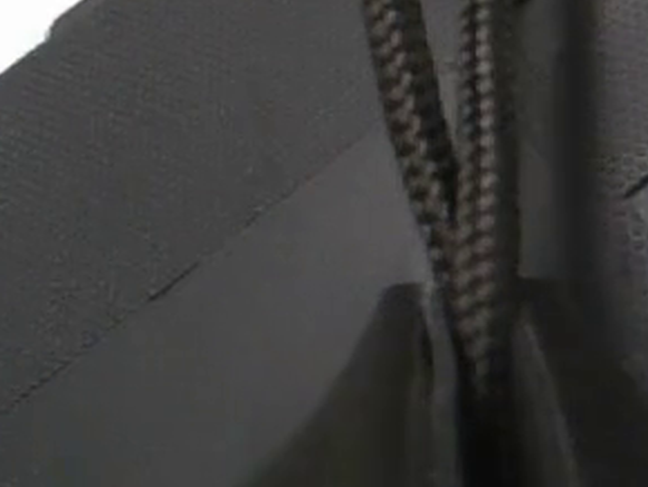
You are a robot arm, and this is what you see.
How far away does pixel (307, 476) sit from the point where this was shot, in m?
Close to 0.081 metres.

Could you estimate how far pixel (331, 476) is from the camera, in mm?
81 millimetres, roughly.

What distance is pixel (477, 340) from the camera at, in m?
0.103 metres, roughly.

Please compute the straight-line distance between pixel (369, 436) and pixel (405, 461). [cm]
It comes to 0.5 centimetres.

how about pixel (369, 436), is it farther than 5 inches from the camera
No

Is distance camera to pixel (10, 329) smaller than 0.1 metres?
No

